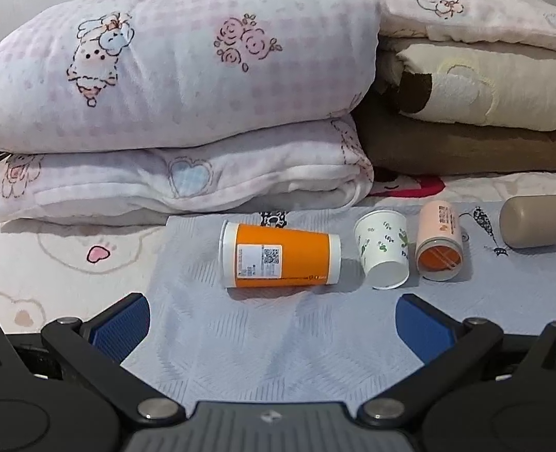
### Which is nearer in depth, the orange paper cup at column 282, row 261 or the point at column 2, row 346?
point at column 2, row 346

### If you stretched a string from the taupe cup at column 535, row 221 straight to the pale blue mat at column 264, row 348, how long would it be? Give it in millimetres. Number only.
401

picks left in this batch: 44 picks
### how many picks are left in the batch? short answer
44 picks

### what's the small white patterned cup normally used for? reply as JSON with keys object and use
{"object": "white patterned cup", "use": "holding drinks"}

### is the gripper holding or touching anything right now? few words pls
no, nothing between the jaws

### depth of the pale blue mat at column 264, row 348
Give it in millimetres. Number only.
392

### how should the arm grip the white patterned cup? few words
gently, so it doesn't get crushed

